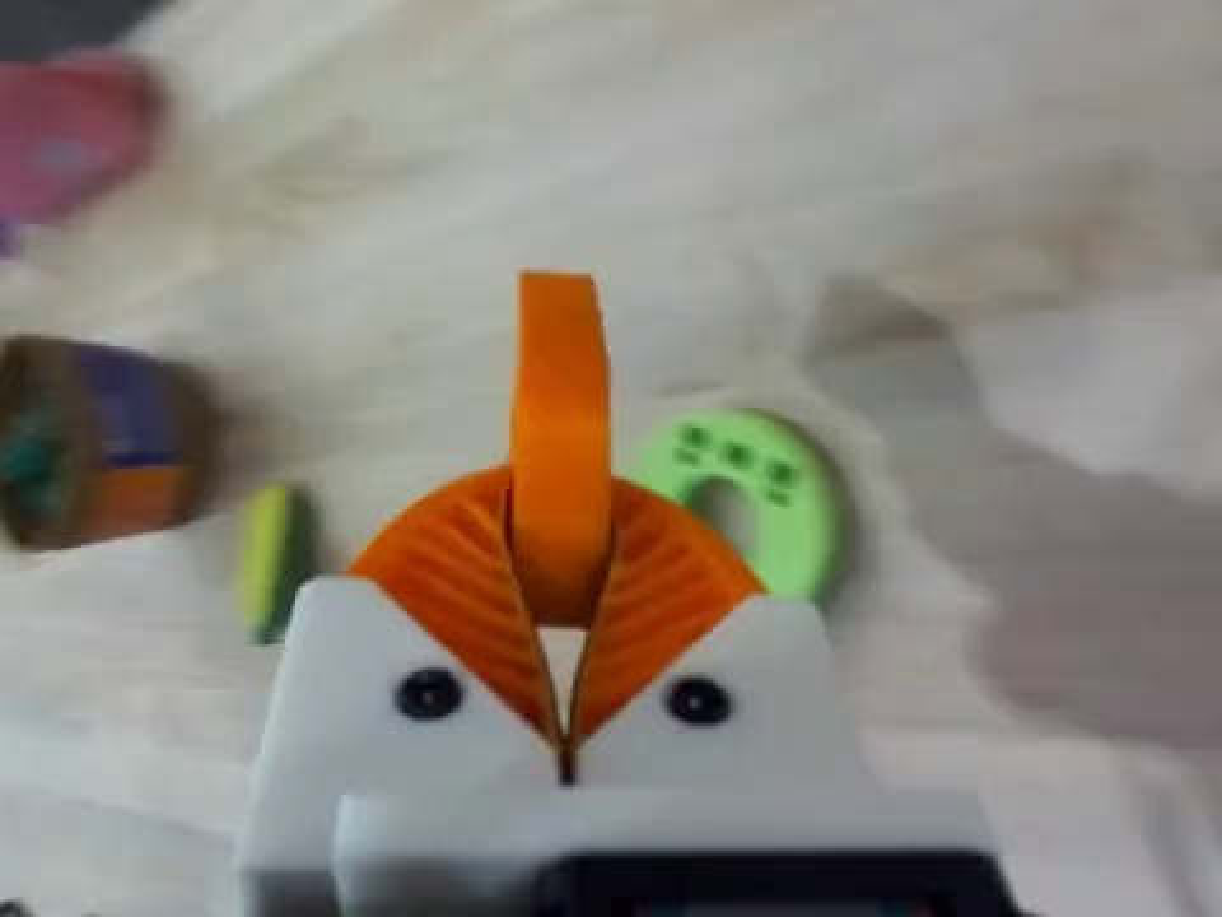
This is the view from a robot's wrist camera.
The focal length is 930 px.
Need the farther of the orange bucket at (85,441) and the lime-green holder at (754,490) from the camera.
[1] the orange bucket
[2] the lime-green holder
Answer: [1]
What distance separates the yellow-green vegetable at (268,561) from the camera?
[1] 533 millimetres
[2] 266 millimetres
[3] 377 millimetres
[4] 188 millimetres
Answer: [1]
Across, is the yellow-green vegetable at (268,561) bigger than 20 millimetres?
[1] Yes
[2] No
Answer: [1]
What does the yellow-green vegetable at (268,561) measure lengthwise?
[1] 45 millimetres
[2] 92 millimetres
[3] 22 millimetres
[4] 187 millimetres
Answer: [2]
